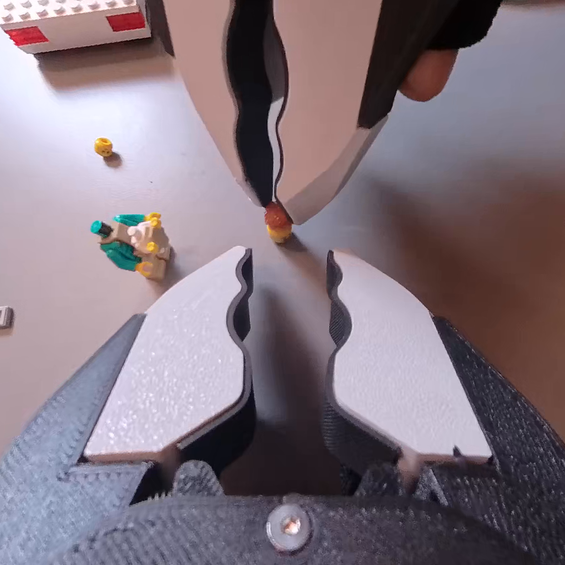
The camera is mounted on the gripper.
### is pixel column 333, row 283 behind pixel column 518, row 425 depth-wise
Yes

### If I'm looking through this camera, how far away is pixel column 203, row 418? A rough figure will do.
Approx. 7 cm

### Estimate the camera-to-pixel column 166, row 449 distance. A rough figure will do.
Approx. 6 cm

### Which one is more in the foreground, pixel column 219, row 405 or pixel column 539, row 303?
Pixel column 219, row 405

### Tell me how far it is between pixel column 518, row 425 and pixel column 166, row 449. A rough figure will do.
Approx. 6 cm

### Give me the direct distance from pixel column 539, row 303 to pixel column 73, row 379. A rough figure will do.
Approx. 16 cm

